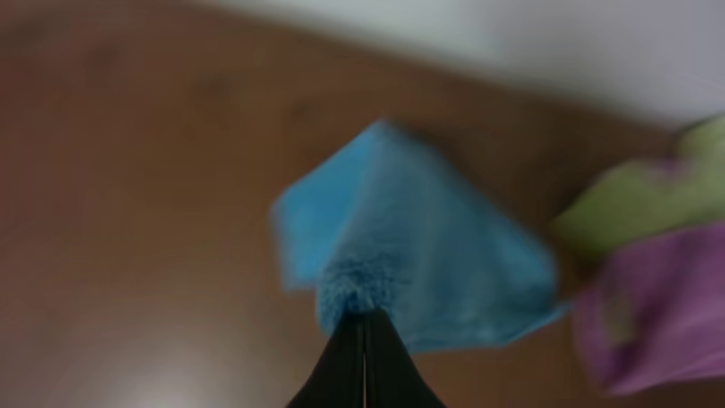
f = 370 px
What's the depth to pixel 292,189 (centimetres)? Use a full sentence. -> Pixel 292,189 is at a depth of 33 cm.
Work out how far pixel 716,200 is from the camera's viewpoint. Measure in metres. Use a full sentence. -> The distance between the lens and pixel 716,200 is 0.31 m.
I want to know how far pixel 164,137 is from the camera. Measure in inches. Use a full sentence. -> Pixel 164,137 appears at a camera distance of 13 in.
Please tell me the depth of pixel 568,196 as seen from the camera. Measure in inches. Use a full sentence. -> The camera is separated from pixel 568,196 by 13 in.
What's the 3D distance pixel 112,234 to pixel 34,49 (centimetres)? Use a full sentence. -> Between pixel 112,234 and pixel 34,49, the distance is 21 cm.
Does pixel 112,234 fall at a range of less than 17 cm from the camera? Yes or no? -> no
